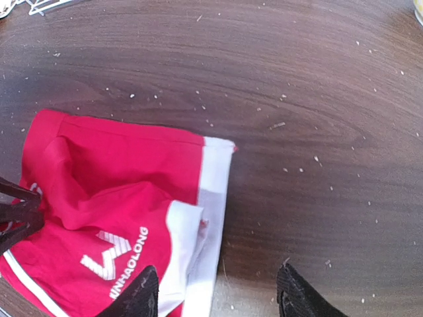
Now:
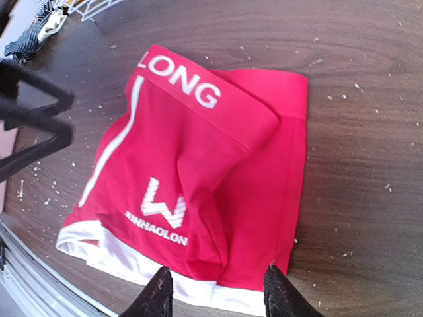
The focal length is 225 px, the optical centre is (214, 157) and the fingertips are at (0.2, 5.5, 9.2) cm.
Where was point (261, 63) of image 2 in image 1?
[216, 116]
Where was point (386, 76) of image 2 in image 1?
[348, 150]
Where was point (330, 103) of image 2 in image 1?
[285, 176]
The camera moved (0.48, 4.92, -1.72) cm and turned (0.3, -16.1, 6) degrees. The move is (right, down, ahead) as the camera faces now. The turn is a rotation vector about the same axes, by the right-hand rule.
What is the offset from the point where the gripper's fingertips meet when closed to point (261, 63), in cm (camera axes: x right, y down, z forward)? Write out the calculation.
In image 1: (216, 116)
Lens distortion: too large to triangulate
Depth ≈ 18.1 cm
Right of the camera ≈ 4.1 cm
Down from the camera ≈ -8.2 cm
Offset = (right, down, depth) - fingertips = (4.1, -8.2, 18.1) - (0.2, 5.5, 9.2) = (3.9, -13.7, 8.9) cm
Is that point where the fingertips would close? no
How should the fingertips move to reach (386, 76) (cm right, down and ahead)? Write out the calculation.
In image 1: (348, 150)
Lens distortion: too large to triangulate
Depth ≈ 14.2 cm
Right of the camera ≈ 14.4 cm
Down from the camera ≈ -6.7 cm
Offset = (right, down, depth) - fingertips = (14.4, -6.7, 14.2) - (0.2, 5.5, 9.2) = (14.2, -12.2, 5.0) cm
Is that point where the fingertips would close? no
